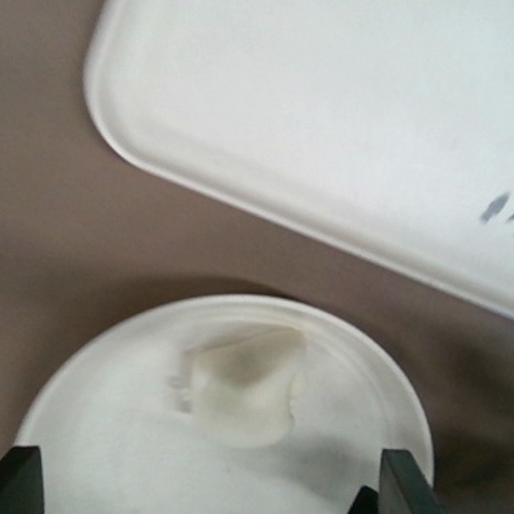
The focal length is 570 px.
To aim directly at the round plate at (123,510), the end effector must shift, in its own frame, down.
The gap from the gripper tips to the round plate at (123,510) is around 14.4 centimetres.
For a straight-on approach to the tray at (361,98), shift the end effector 6.0 centimetres to the right and 12.7 centimetres up.
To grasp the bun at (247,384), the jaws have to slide right.
